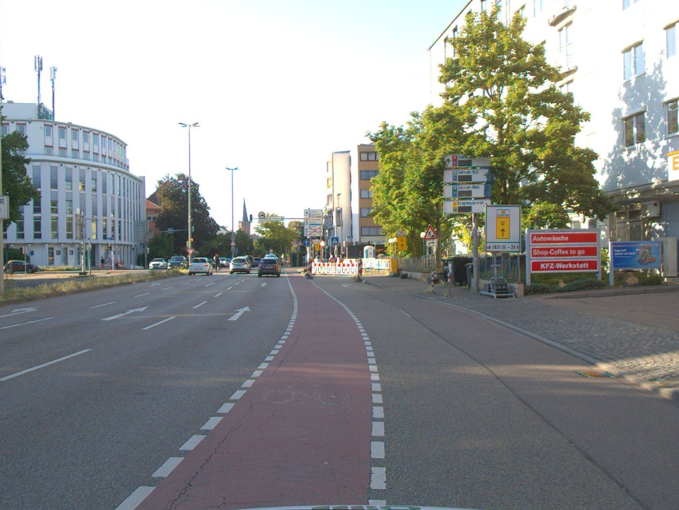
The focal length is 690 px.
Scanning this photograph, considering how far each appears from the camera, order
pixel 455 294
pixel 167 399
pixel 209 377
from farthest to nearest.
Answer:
pixel 455 294 → pixel 209 377 → pixel 167 399

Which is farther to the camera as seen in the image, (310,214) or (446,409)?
(310,214)

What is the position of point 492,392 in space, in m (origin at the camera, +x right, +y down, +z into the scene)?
(1.78, 1.53, 8.03)

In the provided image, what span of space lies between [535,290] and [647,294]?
3.62m

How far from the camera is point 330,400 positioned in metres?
7.41

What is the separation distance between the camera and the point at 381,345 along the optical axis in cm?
1207

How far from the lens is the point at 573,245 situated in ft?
78.3

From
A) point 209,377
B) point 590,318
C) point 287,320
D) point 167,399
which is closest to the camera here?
point 167,399

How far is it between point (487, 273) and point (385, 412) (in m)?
21.6

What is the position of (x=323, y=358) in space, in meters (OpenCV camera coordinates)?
(-0.25, 1.50, 10.52)

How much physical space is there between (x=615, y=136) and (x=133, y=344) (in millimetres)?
25008

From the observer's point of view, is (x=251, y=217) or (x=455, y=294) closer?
(x=455, y=294)

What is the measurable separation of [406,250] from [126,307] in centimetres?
3610

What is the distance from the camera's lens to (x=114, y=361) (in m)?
10.1

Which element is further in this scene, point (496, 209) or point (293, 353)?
point (496, 209)

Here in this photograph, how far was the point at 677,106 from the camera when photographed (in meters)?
25.8

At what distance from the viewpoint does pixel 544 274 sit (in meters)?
27.0

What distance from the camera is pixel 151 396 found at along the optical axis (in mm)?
7562

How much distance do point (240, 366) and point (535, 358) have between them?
14.9ft

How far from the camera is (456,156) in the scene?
2678 cm

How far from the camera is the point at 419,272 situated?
136ft

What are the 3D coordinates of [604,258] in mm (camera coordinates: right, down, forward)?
(10220, 112, 26636)

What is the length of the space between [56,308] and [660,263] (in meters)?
21.7
